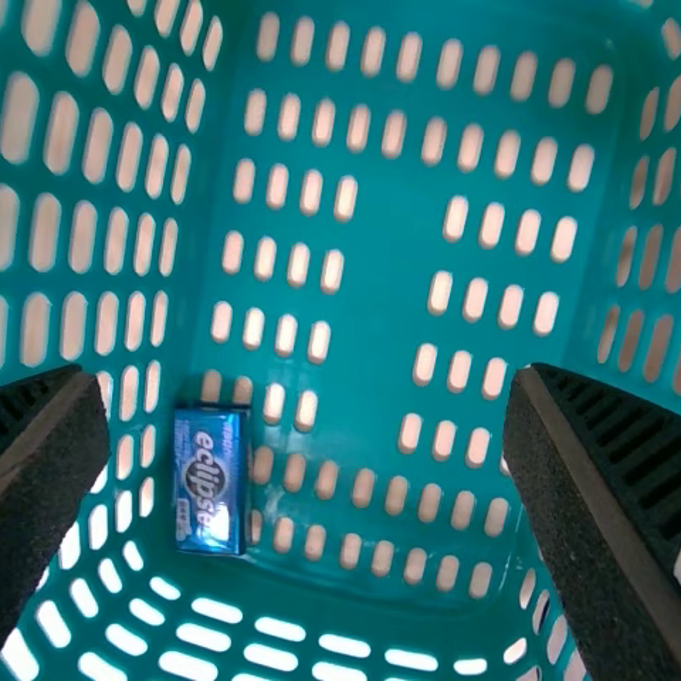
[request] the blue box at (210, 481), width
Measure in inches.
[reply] 1.5 inches
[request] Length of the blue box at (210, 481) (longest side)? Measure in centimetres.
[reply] 7.8 centimetres
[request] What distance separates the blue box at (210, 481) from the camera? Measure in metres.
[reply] 0.284 metres
